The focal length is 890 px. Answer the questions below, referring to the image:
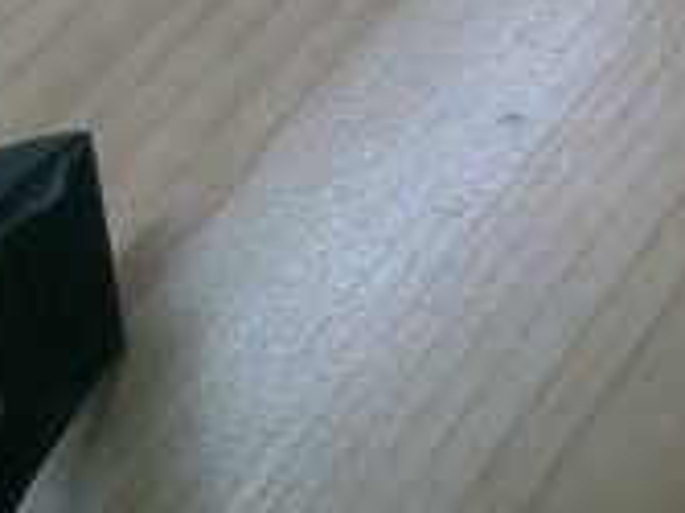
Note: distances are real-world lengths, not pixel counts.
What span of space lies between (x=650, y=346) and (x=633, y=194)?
0.71 inches

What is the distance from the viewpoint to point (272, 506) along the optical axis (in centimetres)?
9.5

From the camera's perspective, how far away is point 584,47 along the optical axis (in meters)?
0.11

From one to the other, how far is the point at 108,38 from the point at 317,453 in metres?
0.06

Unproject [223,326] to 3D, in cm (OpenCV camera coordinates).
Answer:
(-1.3, 0.7, 10.2)

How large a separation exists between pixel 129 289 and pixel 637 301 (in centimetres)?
5.7

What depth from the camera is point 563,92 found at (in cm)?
10.6

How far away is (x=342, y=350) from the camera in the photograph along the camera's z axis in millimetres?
99

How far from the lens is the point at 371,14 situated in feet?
0.37

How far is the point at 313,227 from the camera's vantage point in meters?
0.10

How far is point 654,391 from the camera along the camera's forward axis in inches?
3.67

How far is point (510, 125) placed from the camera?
0.10 metres

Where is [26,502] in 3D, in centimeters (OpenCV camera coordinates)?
(-3.1, 2.5, 9.9)

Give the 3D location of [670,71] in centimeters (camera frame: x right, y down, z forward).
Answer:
(4.1, -2.3, 10.5)

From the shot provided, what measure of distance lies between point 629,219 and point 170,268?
5.3cm

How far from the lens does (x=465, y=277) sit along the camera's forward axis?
10.0 cm

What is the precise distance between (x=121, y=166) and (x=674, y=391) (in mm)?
69

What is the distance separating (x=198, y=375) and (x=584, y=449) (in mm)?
42
